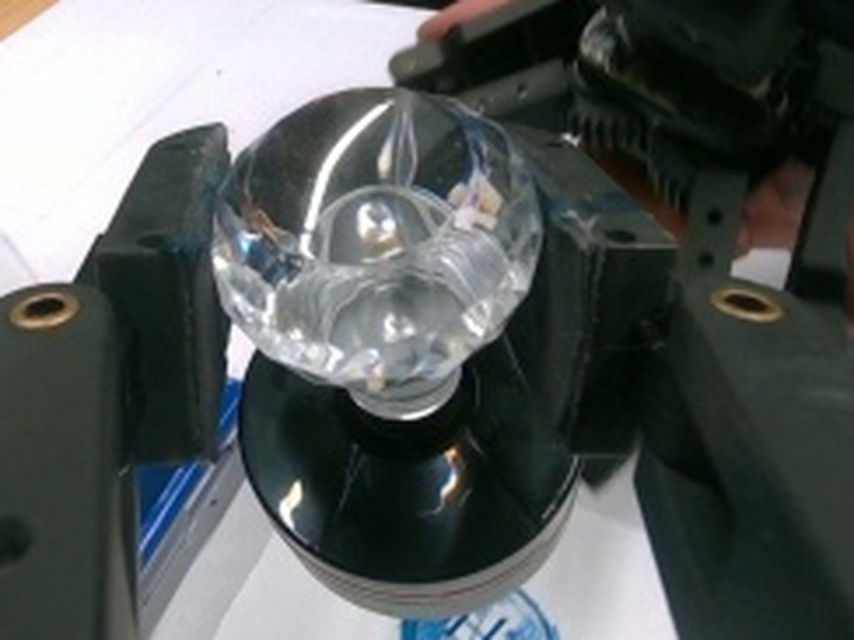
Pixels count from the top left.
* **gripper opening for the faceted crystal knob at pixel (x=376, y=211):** 0.039 meters
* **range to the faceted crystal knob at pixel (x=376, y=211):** 0.093 meters
